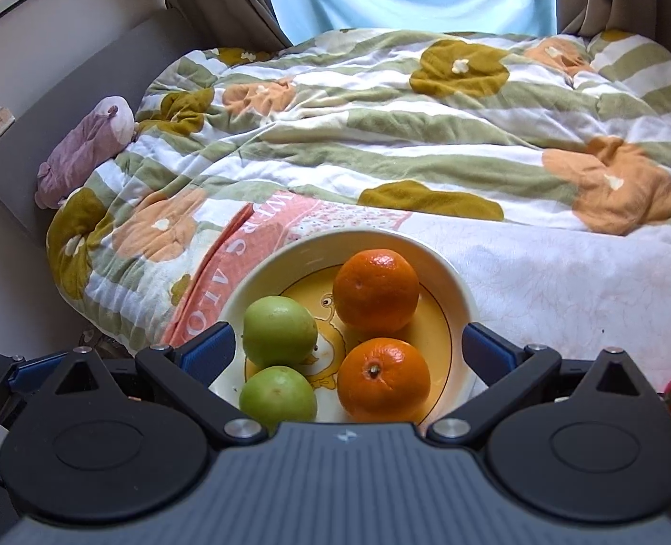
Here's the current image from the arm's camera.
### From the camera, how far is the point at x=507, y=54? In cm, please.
The point at x=507, y=54 has a depth from the camera of 66.2 centimetres.

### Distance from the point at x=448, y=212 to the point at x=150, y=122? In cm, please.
The Euclidean distance from the point at x=150, y=122 to the point at x=448, y=212 measures 93.1 centimetres.

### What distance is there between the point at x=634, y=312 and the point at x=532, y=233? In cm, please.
Measured point to point, the point at x=634, y=312 and the point at x=532, y=233 are 12.2 centimetres apart.

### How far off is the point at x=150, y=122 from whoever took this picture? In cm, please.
Seen from the camera, the point at x=150, y=122 lies at a depth of 93.1 centimetres.

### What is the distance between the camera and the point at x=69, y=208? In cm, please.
By my estimate, the point at x=69, y=208 is 76.5 centimetres from the camera.

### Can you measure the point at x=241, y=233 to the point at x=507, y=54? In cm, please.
The vector from the point at x=241, y=233 to the point at x=507, y=54 has a length of 76.1 centimetres.

